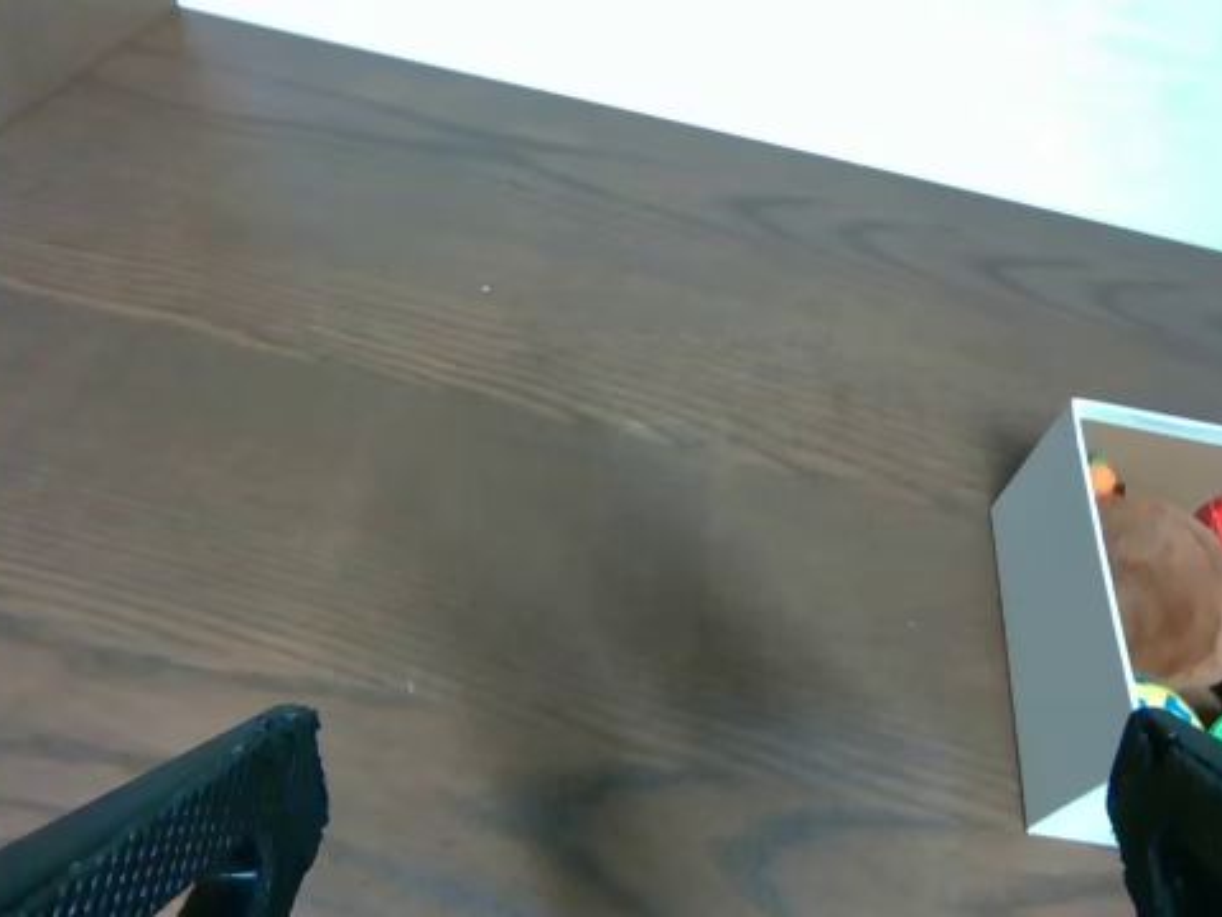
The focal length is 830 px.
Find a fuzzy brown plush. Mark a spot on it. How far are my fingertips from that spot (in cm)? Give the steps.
Where the fingertips would meet: pixel (697, 752), depth ~ 9.5 cm
Fuzzy brown plush: pixel (1167, 556), depth ~ 38.3 cm
Forward = object depth - fingertip depth = 38.3 - 9.5 = 28.8 cm
Right of the fingertips ~ 21.6 cm
Down from the fingertips ~ 1.1 cm
Distance = sqrt(forward**2 + right**2 + down**2) = sqrt(28.8**2 + 21.6**2 + 1.1**2) = 36.0 cm
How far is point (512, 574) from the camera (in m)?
0.426
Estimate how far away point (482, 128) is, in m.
0.659
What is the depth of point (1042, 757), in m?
0.383
